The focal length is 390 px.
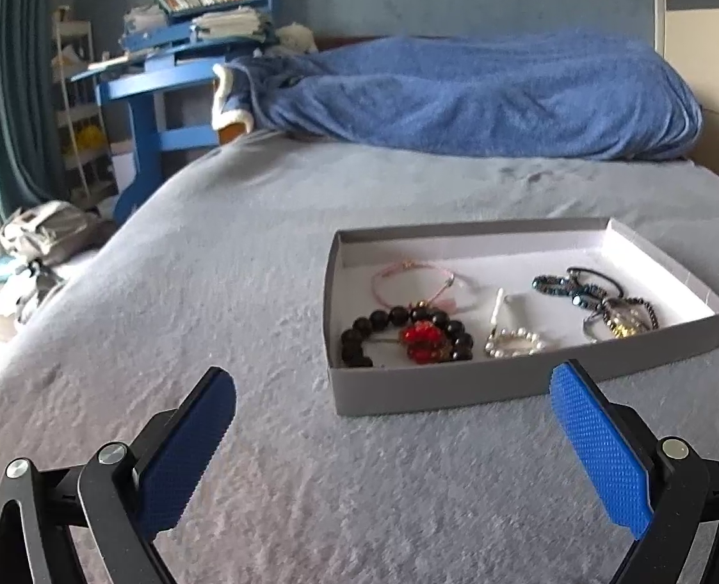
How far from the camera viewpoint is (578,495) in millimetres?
149

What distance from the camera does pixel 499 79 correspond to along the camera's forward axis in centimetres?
93.1

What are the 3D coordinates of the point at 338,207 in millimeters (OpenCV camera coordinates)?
(-29, -112, 516)

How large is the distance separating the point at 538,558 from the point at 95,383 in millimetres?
277

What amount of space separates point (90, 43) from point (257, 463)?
229.1 centimetres

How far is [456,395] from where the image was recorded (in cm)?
20.4

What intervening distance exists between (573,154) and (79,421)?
1049mm

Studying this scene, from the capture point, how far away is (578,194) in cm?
54.5

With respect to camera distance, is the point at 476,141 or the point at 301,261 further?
the point at 476,141

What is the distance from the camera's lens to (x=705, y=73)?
1031 millimetres

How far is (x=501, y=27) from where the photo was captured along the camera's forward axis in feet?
4.588

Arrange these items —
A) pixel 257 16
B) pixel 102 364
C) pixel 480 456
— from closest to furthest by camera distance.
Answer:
pixel 480 456
pixel 102 364
pixel 257 16

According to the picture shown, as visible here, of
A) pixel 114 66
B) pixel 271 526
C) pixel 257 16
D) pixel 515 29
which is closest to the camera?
pixel 271 526

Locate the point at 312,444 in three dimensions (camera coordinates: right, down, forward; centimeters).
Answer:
(-2.6, 8.1, 19.7)

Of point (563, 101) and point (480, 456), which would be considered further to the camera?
point (563, 101)

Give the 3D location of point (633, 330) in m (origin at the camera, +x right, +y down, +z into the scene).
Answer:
(0.190, 0.031, 0.228)

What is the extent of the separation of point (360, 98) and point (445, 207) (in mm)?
585

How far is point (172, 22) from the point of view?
130.3 cm

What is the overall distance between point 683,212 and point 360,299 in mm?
562

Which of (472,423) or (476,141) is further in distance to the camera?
(476,141)

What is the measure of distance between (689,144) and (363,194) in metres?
0.944

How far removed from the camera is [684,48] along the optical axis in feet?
3.698

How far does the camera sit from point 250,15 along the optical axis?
99.4cm
